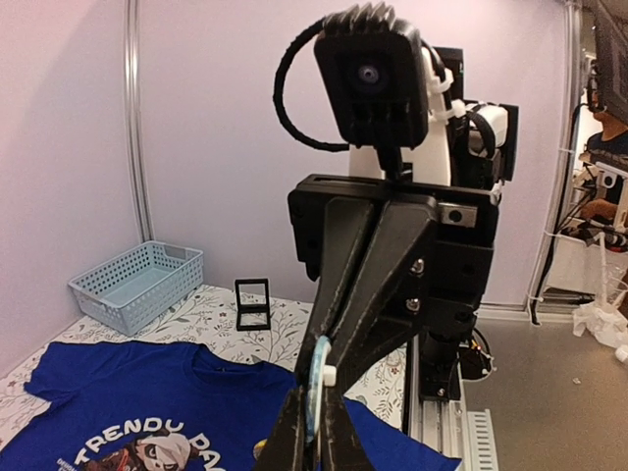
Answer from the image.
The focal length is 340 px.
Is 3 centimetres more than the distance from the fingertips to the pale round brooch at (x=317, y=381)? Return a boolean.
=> True
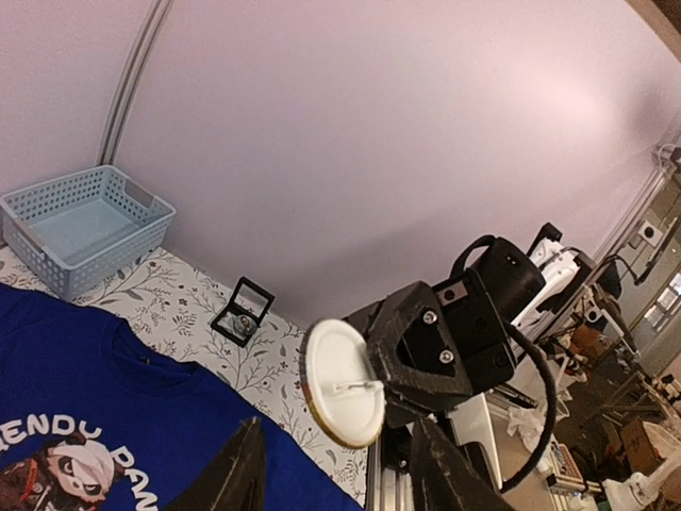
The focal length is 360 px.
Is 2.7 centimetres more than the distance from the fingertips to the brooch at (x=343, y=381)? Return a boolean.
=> True
